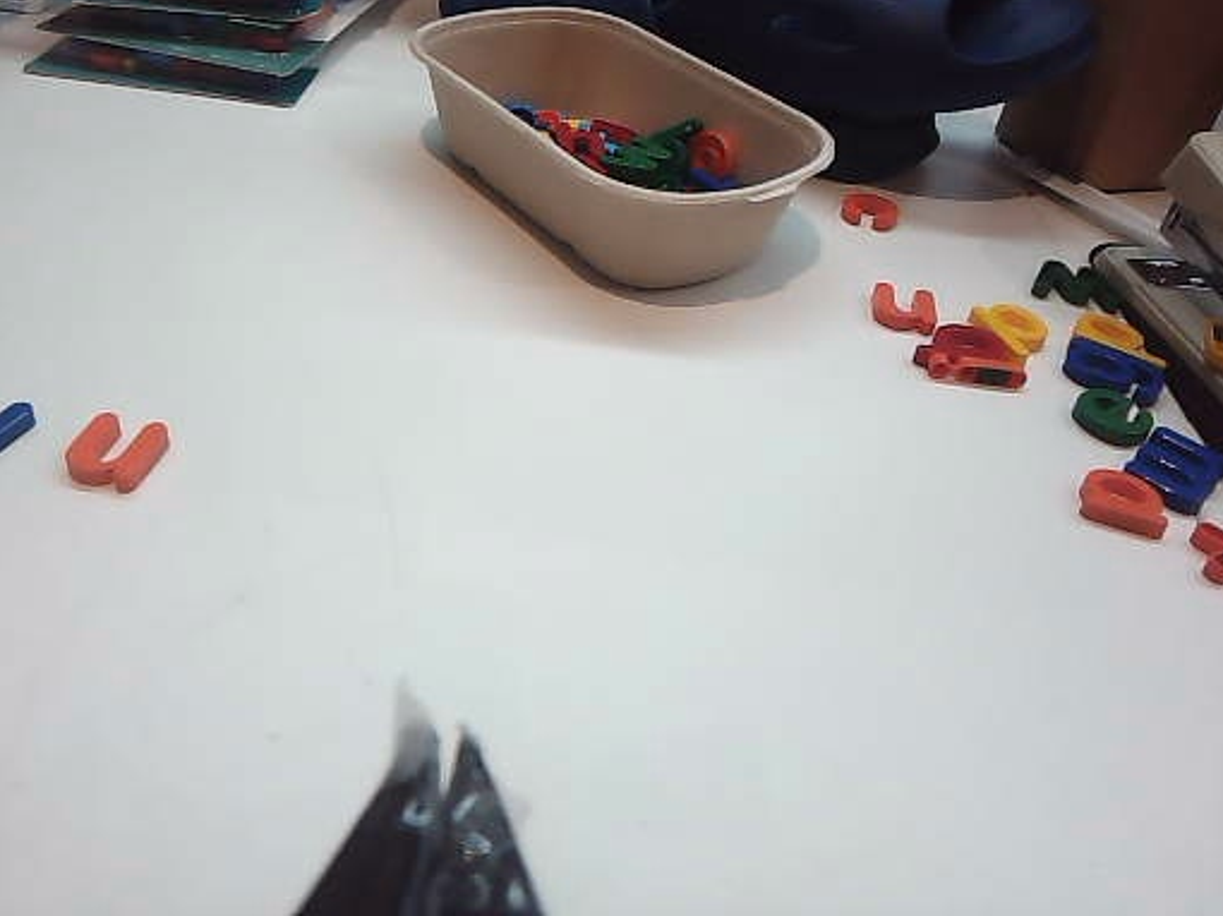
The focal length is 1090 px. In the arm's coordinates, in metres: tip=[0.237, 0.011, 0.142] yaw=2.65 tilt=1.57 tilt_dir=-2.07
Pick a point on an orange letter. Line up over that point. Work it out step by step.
Orange letter: at (128, 461)
Where the gripper would land: below the image
Error right in the image ≈ -0.099 m
Error up in the image ≈ 0.173 m
Image right, in the arm's axes = (cos(yaw), sin(yaw)) = (cos(2.65), sin(2.65)) = (-0.882, 0.472)
Image up, in the arm's axes = (-sin(yaw), cos(yaw)) = (-0.472, -0.882)
Move = error right × image right + error up × image up = -0.099 × (-0.882, 0.472) + 0.173 × (-0.472, -0.882) = (0.006, -0.199) m
Target = tip + move = (0.237, 0.011) + (0.006, -0.199) = (0.243, -0.188) m
Distance to move = √(0.006² + (-0.199)²) = 0.199 m
Lined up before moving (within 0.02 m)? 0.199 ≥ 0.02, so no
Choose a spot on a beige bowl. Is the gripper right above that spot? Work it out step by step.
Beige bowl: at (485, 125)
Where the gripper would land: below the image
Error right in the image ≈ -0.015 m
Error up in the image ≈ 0.345 m
Image right, in the arm's axes = (cos(yaw), sin(yaw)) = (cos(2.65), sin(2.65)) = (-0.882, 0.472)
Image up, in the arm's axes = (-sin(yaw), cos(yaw)) = (-0.472, -0.882)
Move = error right × image right + error up × image up = -0.015 × (-0.882, 0.472) + 0.345 × (-0.472, -0.882) = (-0.150, -0.311) m
Target = tip + move = (0.237, 0.011) + (-0.150, -0.311) = (0.087, -0.300) m
Distance to move = √((-0.150)² + (-0.311)²) = 0.345 m
Lined up (within 0.02 m)? 0.345 ≥ 0.02, so no
